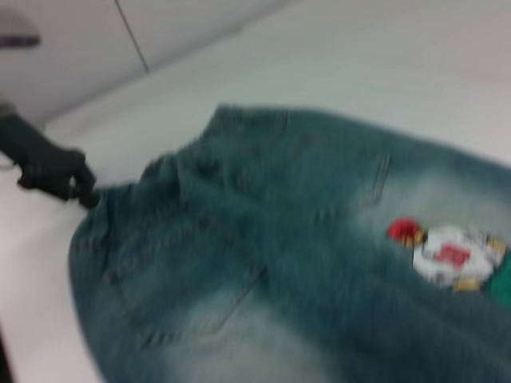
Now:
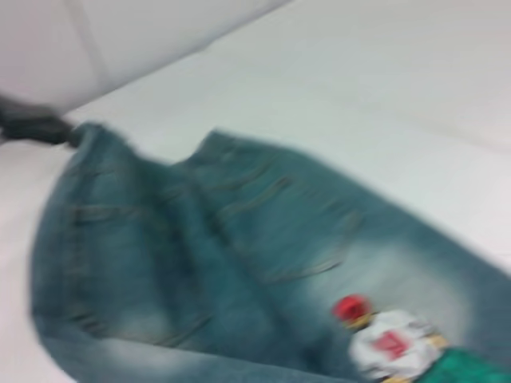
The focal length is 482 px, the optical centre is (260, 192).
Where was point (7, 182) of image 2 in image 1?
hidden
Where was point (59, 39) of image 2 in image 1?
[98, 19]
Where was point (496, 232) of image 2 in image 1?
out of view
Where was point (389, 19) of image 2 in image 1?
out of view
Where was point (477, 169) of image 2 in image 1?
out of view
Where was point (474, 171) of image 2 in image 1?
out of view
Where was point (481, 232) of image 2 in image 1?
out of view
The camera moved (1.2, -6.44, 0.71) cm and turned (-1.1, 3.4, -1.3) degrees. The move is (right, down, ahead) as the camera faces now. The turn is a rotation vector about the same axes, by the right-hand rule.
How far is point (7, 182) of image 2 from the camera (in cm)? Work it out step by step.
Same point in image 1: hidden, so can't triangulate
Depth ≈ 70.5 cm
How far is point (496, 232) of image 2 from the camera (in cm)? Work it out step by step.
Same point in image 1: out of view, so can't triangulate
Depth ≈ 41.0 cm
